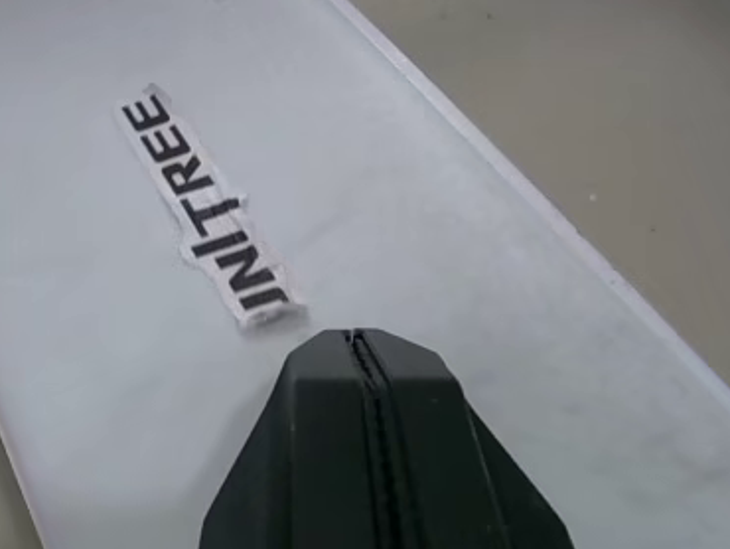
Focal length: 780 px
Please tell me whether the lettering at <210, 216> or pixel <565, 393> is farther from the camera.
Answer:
The lettering at <210, 216>
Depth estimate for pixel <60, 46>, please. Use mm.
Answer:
139 mm
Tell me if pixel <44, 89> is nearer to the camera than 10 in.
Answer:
Yes
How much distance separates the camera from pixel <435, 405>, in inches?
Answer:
2.8 in
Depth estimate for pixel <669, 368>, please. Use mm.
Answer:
96 mm
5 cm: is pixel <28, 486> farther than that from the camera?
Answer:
Yes
